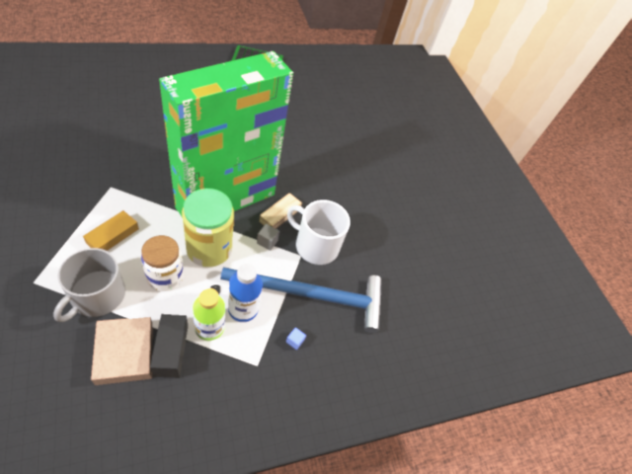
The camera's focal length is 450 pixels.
**Range to the hammer at column 327, row 294? Answer in millimetres.**
Maybe 850 millimetres.

**Any idea how far the box at column 227, row 127 is from the hammer at column 327, row 294? Answer in millimetres.**
Just about 350 millimetres.

**How much distance separates the camera from the mug at column 88, row 279? Answer in millimetres.**
804 millimetres, roughly.

**distance from the block at column 268, row 237 to the mug at column 88, row 279? Answer in millimetres.**
Approximately 331 millimetres.

**What distance is the box at column 227, row 127 from the camera at? Answer in millimetres.**
749 millimetres from the camera.

**From where the camera stands, is the spot at pixel column 169, row 350 or the block at column 268, row 237 closer?**
It looks like the spot at pixel column 169, row 350 is nearer.

